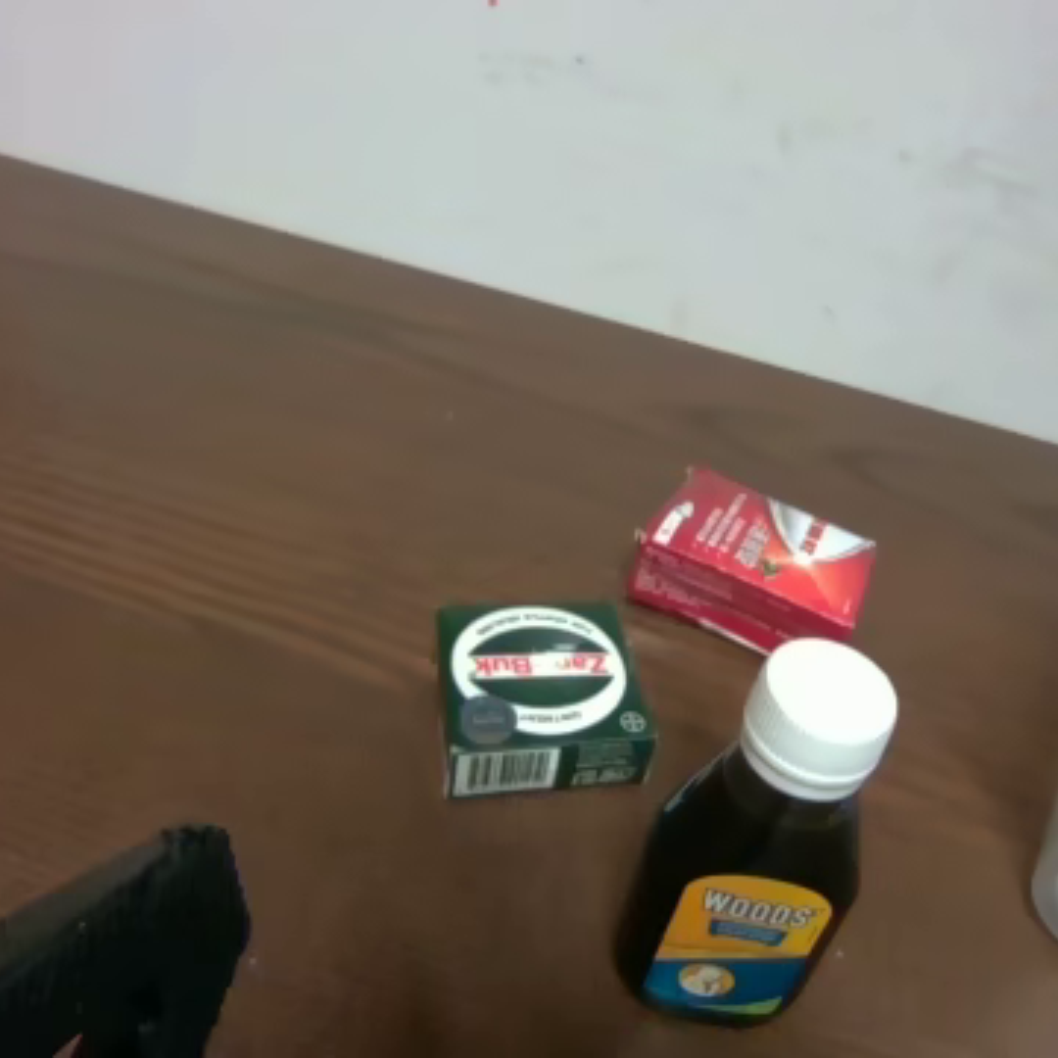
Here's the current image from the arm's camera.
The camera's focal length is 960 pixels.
### Determine whether the dark green Zam-Buk box seen at (551, 730) is wider than 3 cm.
yes

### I'm about to grab the white cap seen at (824, 703). How wide is it (centimetres)?
roughly 2.8 cm

### i need the depth for the white cap seen at (824, 703)
In centimetres, please.
roughly 19.5 cm

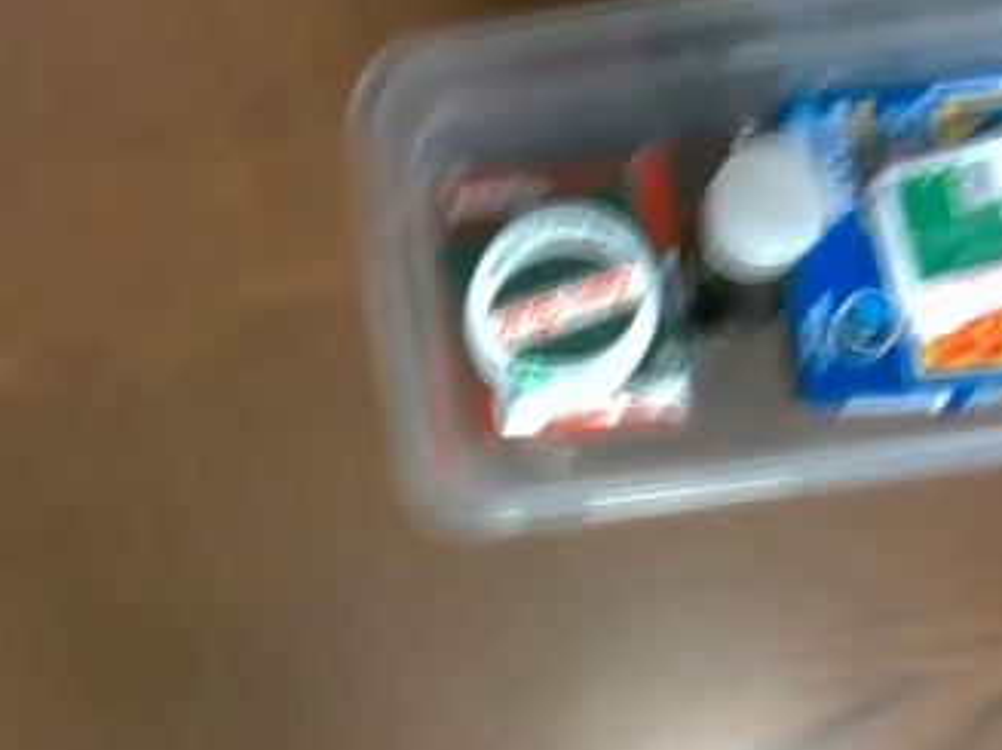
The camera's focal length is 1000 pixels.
### i need the depth for the white cap seen at (761, 215)
In centimetres, please.
roughly 24.2 cm

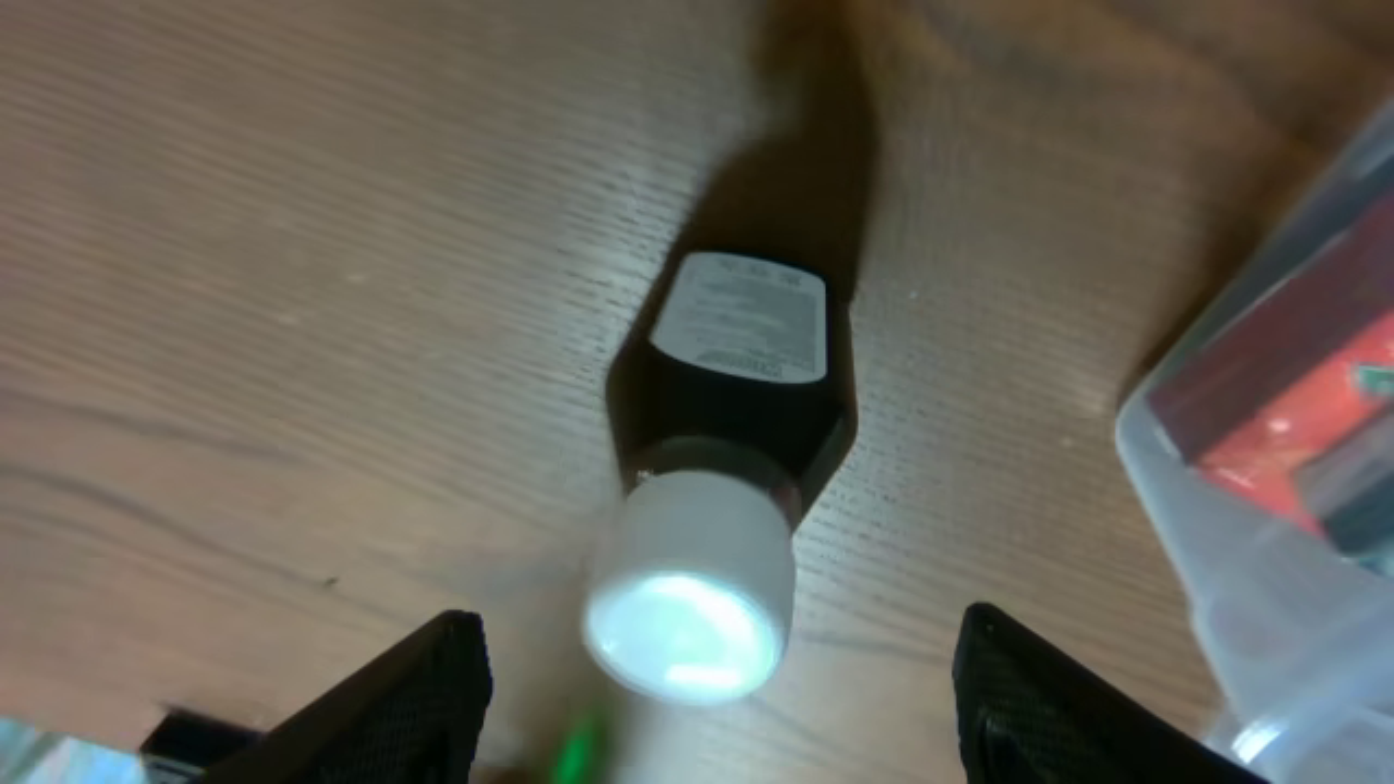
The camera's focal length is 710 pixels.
### i need the depth for the white cap seen at (689, 602)
In centimetres, please.
roughly 9.3 cm

